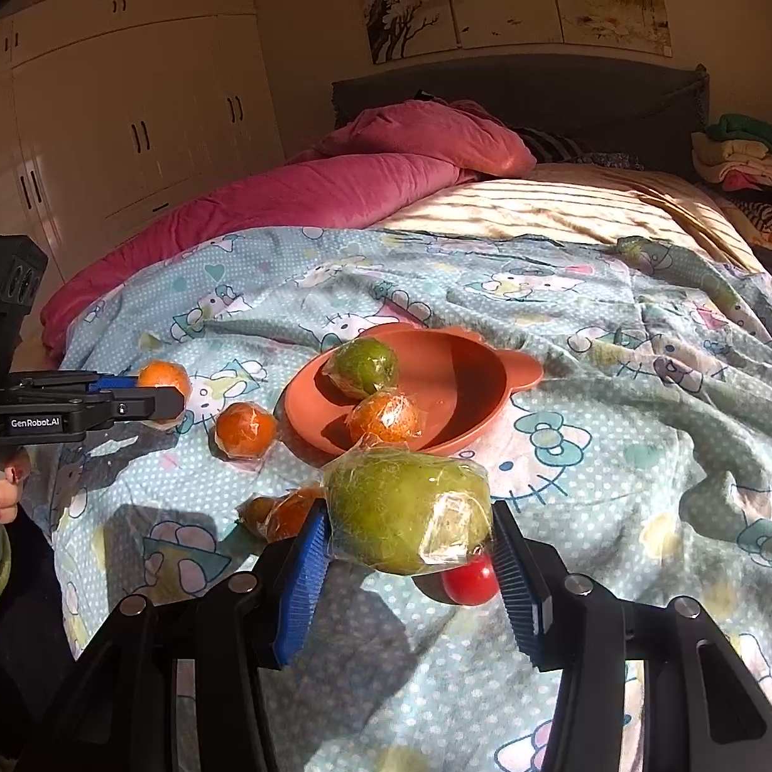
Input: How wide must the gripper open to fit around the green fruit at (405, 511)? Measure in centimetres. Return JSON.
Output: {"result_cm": 4.4}
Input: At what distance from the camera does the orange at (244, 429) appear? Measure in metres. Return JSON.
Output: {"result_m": 0.224}
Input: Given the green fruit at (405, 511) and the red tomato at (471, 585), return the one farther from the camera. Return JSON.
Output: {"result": "red tomato"}
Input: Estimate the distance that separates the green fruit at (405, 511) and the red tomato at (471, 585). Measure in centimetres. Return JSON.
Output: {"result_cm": 7.2}
